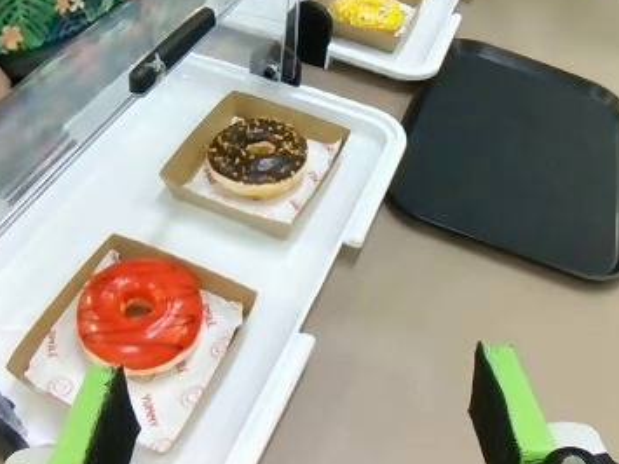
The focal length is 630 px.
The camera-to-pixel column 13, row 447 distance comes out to 35 cm.
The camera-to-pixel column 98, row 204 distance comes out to 54 cm.
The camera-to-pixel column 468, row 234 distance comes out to 57 cm.
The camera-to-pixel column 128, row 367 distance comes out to 43 cm.
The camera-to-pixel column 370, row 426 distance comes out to 45 cm.
